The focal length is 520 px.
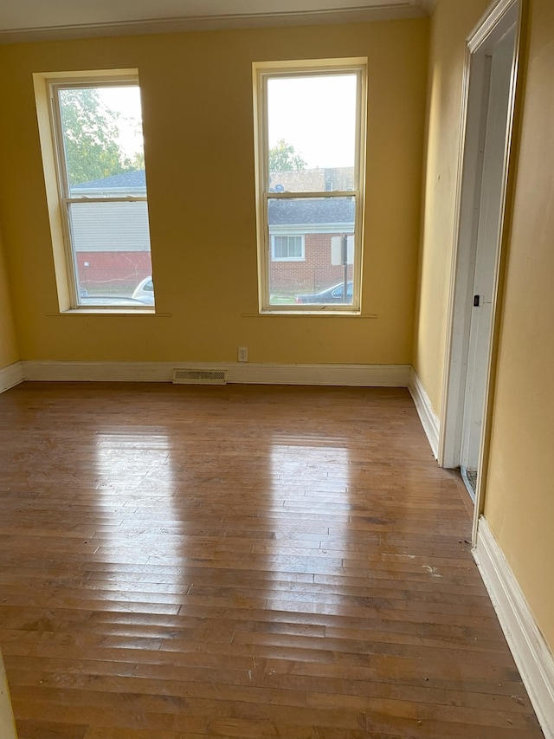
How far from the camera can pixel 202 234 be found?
429cm

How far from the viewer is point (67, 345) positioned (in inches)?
184

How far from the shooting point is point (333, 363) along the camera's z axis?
4445 mm

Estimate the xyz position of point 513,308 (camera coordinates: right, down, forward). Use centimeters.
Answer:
(82, -21, 180)

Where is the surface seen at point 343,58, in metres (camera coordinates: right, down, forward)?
(0.49, -2.31, 3.85)

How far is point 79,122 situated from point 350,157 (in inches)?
89.8

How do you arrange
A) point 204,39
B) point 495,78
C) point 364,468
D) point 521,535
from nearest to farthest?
point 521,535, point 495,78, point 364,468, point 204,39

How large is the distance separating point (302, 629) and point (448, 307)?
1802 mm

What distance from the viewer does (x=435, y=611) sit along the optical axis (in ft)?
6.10

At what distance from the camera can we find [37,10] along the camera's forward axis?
3582 millimetres

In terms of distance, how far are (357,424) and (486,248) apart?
1512 millimetres

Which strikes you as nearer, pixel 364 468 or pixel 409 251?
pixel 364 468

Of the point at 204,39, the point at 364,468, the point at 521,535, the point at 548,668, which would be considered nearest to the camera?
the point at 548,668

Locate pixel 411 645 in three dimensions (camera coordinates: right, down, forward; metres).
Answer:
(0.45, 0.91, 1.71)

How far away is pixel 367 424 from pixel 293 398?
0.75 m

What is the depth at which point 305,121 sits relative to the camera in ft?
13.5

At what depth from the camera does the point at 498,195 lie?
247cm

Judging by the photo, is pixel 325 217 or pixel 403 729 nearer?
pixel 403 729

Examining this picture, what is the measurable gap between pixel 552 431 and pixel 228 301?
10.7 feet

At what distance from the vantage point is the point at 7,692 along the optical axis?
2.88 ft

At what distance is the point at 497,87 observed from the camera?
2406 millimetres

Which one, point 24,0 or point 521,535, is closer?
point 521,535

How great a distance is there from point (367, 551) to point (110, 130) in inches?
153
